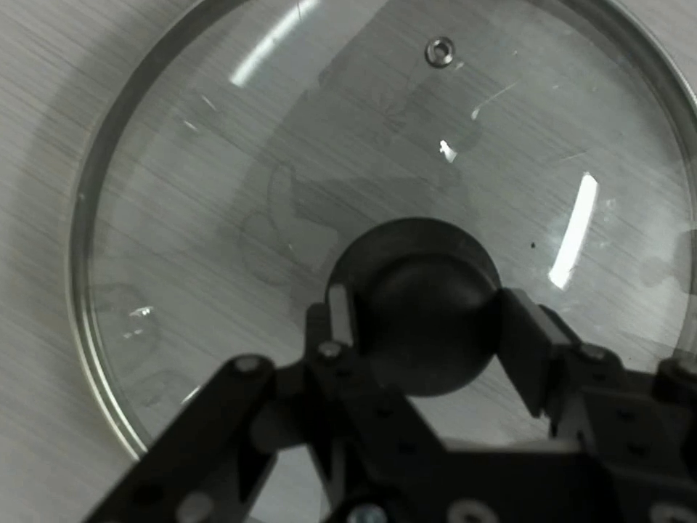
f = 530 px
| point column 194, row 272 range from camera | 9 inches |
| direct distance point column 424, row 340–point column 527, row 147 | 4 inches |
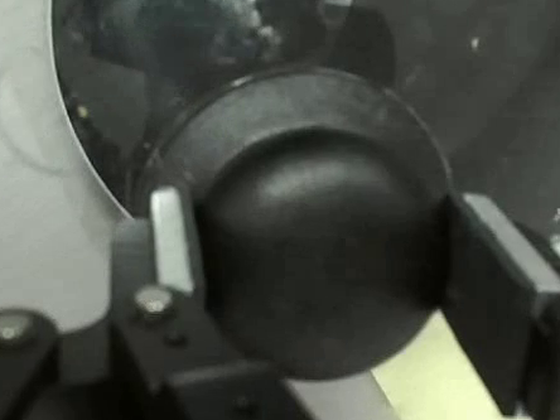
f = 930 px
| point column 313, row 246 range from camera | 7 inches |
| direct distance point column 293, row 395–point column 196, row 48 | 5 inches |
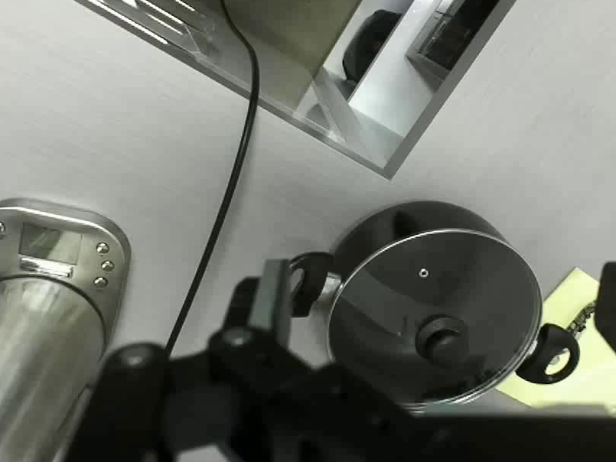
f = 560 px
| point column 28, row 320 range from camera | 24 inches |
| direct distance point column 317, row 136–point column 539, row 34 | 11 inches |
